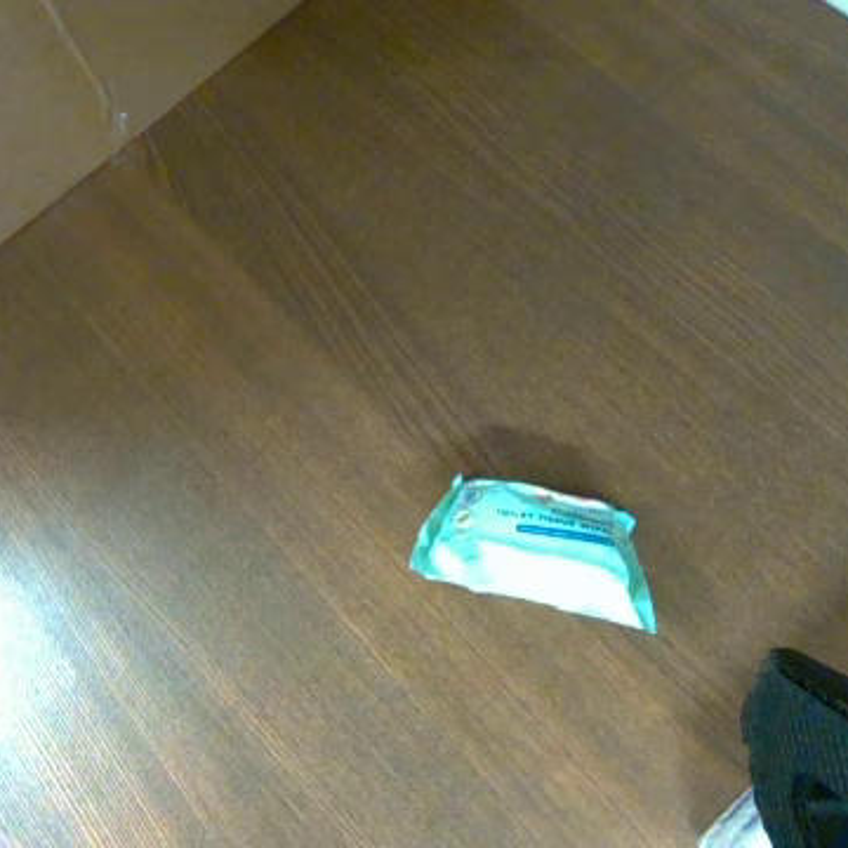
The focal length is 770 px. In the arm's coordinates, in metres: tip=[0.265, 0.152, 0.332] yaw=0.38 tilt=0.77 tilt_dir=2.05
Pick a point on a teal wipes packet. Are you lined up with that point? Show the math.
Teal wipes packet: pixel (528, 542)
Spot straight below the gripper: (429, 678)
Error right in the image: about 0.052 m
Error up in the image: about 0.066 m
Image right, in the arm's axes = (cos(yaw), sin(yaw)) = (cos(0.38), sin(0.38)) = (0.929, 0.371)
Image up, in the arm's axes = (-sin(yaw), cos(yaw)) = (-0.371, 0.929)
Move = error right * image right + error up * image up = 0.052 * (0.929, 0.371) + 0.066 * (-0.371, 0.929) = (0.024, 0.081) m
New position = tip + move = (0.265, 0.152) + (0.024, 0.081) = (0.289, 0.233) m
Length of the move = sqrt(0.024^2 + 0.081^2) = 0.084 m
Lined up (within 0.02 m)? 0.084 >= 0.02, so no
